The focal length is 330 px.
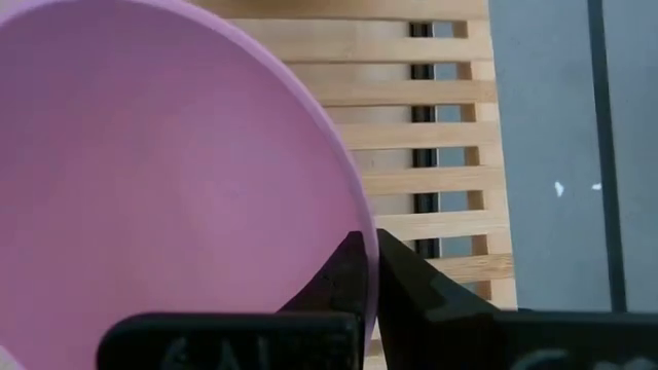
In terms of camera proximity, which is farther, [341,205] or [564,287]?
[564,287]

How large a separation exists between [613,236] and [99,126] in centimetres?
172.3

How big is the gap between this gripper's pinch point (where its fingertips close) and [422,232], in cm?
9.3

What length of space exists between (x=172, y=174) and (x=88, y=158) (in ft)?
0.097

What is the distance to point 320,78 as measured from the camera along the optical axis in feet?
0.632

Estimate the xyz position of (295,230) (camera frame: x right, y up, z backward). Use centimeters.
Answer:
(-1.3, -1.6, -12.4)

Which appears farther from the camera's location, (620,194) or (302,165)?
(620,194)

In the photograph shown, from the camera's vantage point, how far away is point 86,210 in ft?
0.418

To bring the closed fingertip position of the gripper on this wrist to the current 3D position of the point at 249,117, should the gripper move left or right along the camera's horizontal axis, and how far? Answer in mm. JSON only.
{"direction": "left", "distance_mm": 39}

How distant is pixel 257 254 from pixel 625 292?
1716 mm

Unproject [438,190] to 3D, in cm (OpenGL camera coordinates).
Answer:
(6.4, -0.2, -19.6)

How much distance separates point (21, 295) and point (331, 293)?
126 millimetres

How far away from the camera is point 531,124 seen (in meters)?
1.321

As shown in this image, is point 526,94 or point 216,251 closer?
point 216,251

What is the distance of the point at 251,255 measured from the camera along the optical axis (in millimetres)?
131

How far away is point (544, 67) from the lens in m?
1.351

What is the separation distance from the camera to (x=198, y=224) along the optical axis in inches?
5.28

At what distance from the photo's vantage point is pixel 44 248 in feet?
0.402

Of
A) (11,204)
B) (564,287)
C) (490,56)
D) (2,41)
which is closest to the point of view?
(2,41)

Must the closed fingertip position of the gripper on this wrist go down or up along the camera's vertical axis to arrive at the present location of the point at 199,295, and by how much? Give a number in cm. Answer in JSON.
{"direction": "down", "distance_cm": 2.5}

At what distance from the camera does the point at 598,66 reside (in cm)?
138.0

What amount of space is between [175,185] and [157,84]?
1.54 inches

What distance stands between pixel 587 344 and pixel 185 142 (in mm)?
126

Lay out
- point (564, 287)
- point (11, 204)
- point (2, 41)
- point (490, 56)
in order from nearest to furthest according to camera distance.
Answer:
point (2, 41) → point (11, 204) → point (490, 56) → point (564, 287)

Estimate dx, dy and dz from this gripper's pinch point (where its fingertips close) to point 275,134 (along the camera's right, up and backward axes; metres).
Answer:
(-0.030, 0.037, -0.007)

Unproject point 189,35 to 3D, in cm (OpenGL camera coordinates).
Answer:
(-4.3, 4.6, -9.9)

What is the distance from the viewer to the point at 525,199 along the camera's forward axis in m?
1.287
